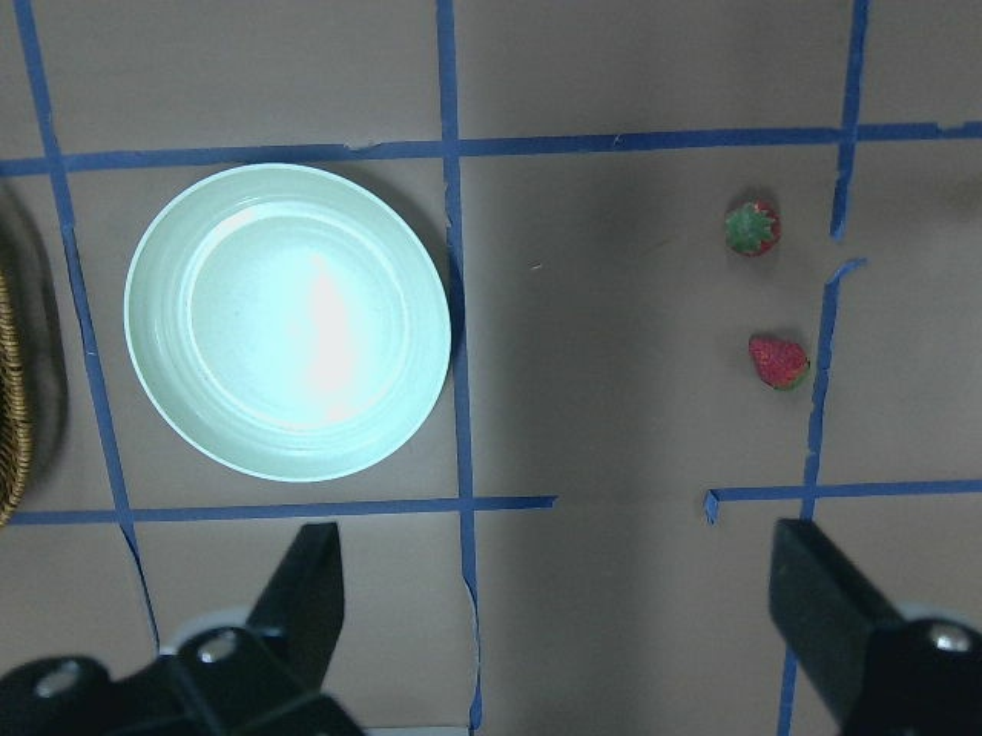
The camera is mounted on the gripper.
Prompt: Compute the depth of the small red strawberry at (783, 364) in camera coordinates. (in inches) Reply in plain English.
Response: It's roughly 17.6 inches from the lens.

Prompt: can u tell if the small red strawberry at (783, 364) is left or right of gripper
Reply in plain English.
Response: Right, no doubt.

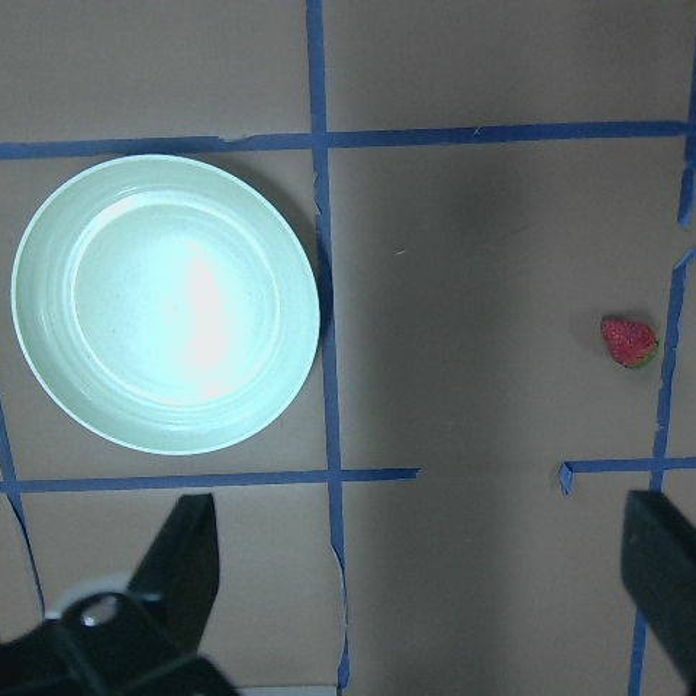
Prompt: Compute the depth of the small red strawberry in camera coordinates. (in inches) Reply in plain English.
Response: It's roughly 17.7 inches from the lens.

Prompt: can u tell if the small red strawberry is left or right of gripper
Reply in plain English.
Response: Right, no doubt.

